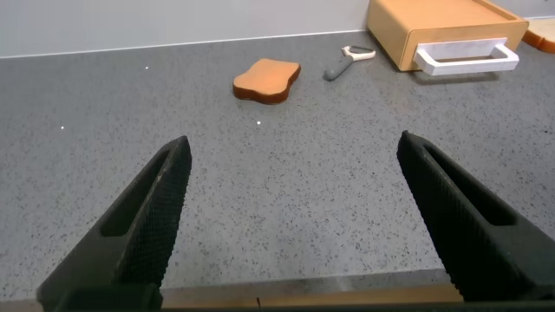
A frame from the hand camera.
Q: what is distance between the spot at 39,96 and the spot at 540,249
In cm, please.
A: Roughly 68.8 cm in a straight line.
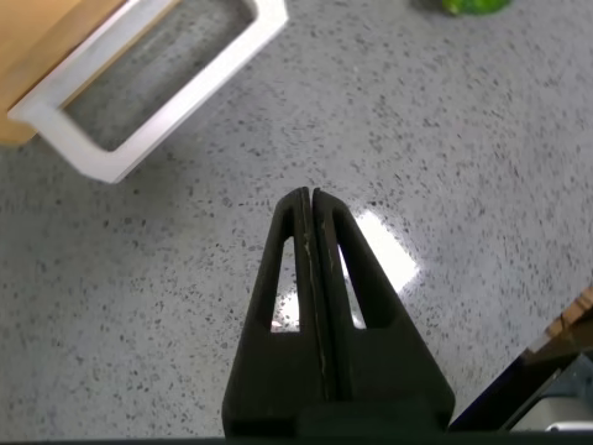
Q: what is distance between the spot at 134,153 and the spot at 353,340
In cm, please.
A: Roughly 17.4 cm in a straight line.
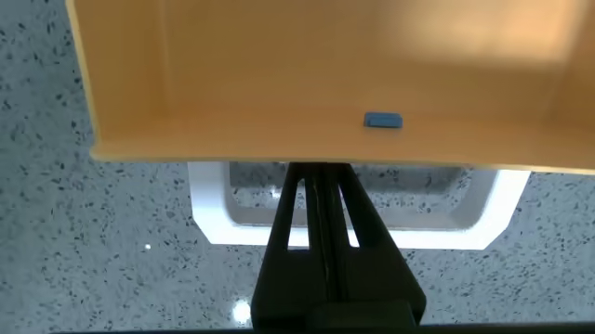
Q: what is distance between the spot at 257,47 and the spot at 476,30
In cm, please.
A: Roughly 9.6 cm in a straight line.
